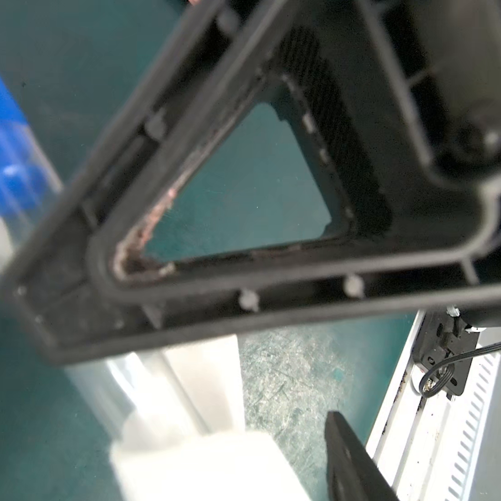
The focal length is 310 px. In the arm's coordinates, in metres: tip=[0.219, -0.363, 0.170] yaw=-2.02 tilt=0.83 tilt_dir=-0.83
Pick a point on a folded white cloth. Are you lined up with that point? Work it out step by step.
Folded white cloth: at (210, 480)
Where the gripper would land if lowered straight down: (187, 389)
Error right in the picture: about -0.025 m (measured parallel to the ground, though from here the point appears right of the landing spot)
Error up in the picture: about 0.003 m
Picture right, in the arm's axes = (cos(yaw), sin(yaw)) = (cos(-2.02), sin(-2.02)) = (-0.434, -0.901)
Picture up, in the arm's axes = (-sin(yaw), cos(yaw)) = (0.901, -0.434)
Move = error right * picture right + error up * picture up = -0.025 * (-0.434, -0.901) + 0.003 * (0.901, -0.434) = (0.014, 0.021) m
Target = tip + move = (0.219, -0.363) + (0.014, 0.021) = (0.233, -0.342) m
Distance to move = sqrt(0.014^2 + 0.021^2) = 0.025 m
Lined up (within 0.02 m)? 0.025 >= 0.02, so no
